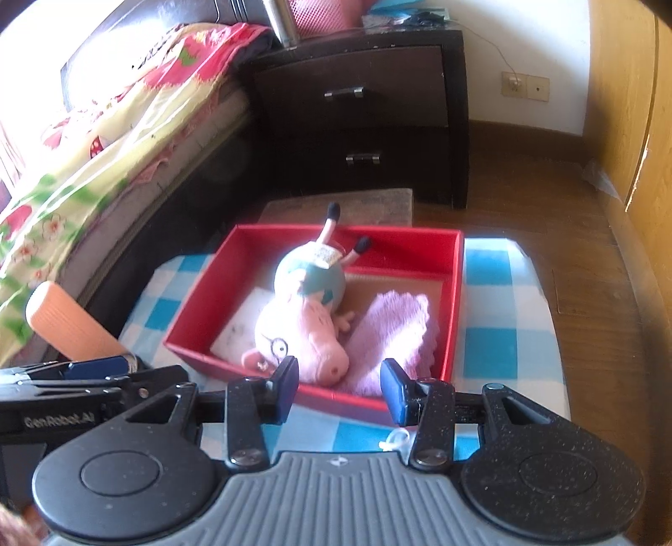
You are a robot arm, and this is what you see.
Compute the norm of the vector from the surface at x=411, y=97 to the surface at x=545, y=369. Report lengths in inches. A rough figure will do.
approx. 23 in

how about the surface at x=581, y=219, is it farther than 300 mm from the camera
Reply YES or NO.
YES

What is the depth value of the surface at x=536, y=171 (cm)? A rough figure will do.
approx. 82 cm

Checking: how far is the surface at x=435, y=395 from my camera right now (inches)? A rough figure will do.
approx. 3 in

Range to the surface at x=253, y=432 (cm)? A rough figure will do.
approx. 7 cm

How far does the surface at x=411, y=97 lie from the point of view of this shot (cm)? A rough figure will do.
approx. 56 cm

